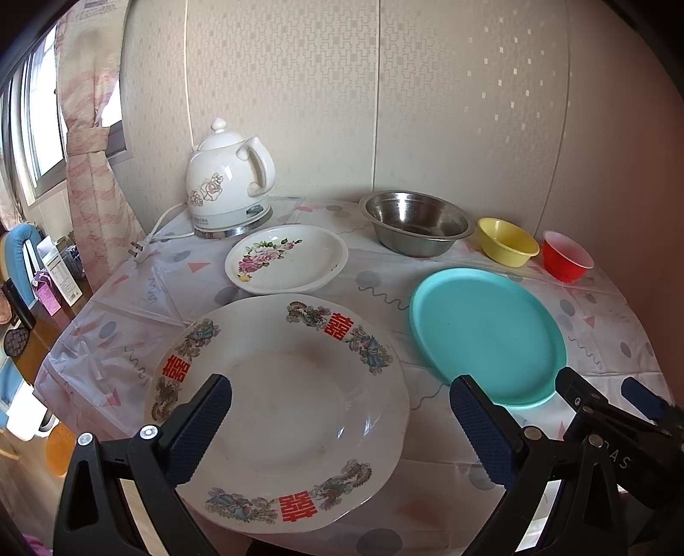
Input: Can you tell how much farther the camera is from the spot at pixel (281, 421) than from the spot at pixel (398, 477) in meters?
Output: 0.03m behind.
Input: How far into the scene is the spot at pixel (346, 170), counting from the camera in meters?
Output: Its depth is about 0.47m.
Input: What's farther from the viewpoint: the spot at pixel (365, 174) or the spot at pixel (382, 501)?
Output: The spot at pixel (365, 174) is further.
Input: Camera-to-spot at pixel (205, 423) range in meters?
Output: Around 0.08m.
